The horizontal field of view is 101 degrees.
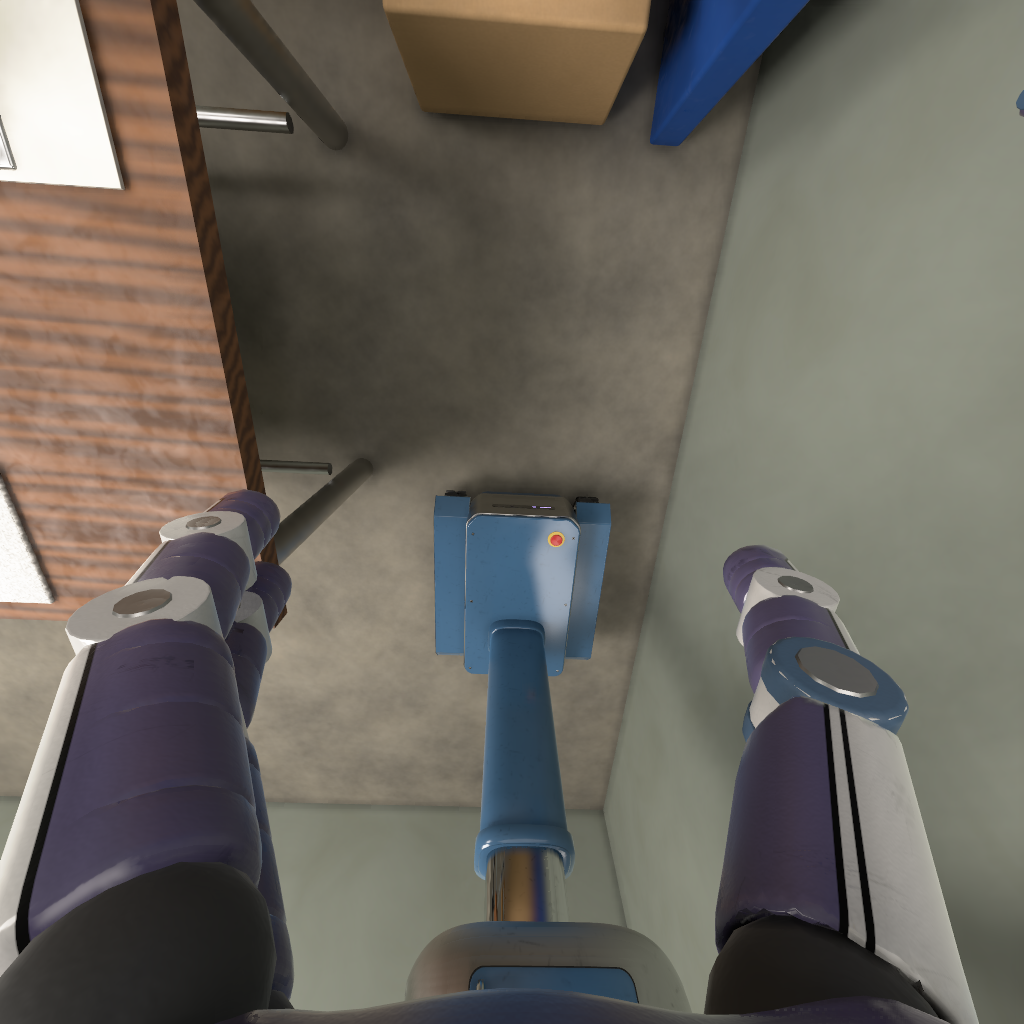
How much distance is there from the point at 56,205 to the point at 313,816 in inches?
91.02

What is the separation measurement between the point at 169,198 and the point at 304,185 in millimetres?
760

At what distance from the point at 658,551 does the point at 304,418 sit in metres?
1.253

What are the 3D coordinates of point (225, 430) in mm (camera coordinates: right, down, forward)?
(-406, -116, 594)

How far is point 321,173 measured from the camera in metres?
1.064

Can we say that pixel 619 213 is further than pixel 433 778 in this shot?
No

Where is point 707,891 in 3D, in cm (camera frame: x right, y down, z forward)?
(49.5, 96.2, 106.2)

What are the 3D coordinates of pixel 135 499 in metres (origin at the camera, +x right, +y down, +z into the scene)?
(-0.568, -0.019, 0.632)

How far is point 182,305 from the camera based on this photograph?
20.98 inches

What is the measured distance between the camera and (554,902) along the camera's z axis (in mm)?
636

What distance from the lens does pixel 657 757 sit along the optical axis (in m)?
1.412

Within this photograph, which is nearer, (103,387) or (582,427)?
(103,387)

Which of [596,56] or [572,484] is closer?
[596,56]

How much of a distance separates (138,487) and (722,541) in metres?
1.184

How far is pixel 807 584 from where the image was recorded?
0.340 feet

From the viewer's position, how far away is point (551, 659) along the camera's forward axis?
4.352 feet

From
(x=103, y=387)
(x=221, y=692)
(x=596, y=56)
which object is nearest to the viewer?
(x=221, y=692)

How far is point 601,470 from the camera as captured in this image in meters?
1.375

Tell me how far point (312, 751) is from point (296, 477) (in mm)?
1283

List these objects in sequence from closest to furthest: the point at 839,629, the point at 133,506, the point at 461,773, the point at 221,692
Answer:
the point at 221,692 < the point at 839,629 < the point at 133,506 < the point at 461,773

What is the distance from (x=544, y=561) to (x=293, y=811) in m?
1.834

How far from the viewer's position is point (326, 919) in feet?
5.250

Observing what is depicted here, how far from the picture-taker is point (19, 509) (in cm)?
63.6
